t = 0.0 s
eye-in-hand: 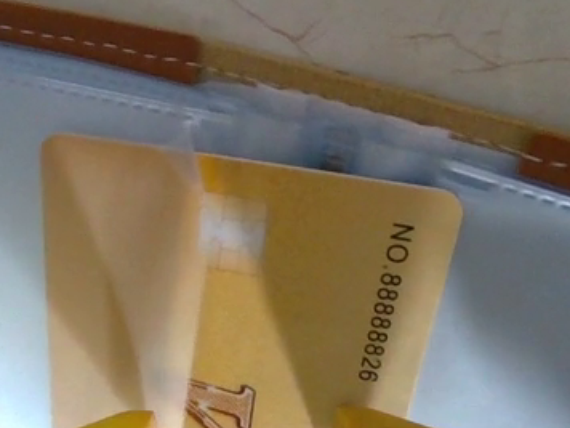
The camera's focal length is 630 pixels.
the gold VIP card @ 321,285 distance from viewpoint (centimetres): 8.4
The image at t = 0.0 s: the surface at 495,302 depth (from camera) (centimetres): 8.3
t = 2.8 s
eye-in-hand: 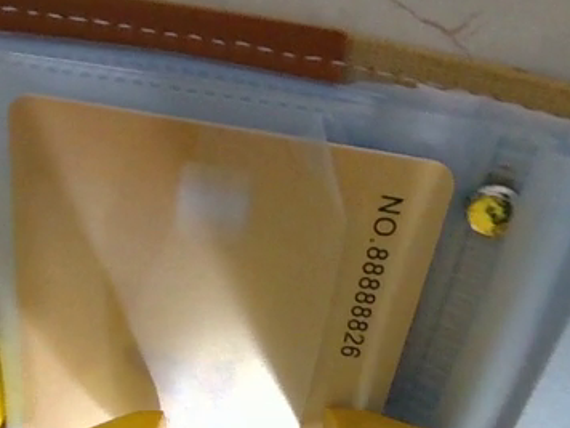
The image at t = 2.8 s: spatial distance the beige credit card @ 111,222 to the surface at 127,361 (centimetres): 2.3
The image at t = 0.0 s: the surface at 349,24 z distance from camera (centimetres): 8.0
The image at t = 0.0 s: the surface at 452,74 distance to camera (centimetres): 7.9
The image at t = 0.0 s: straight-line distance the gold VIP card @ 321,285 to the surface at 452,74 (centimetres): 3.1
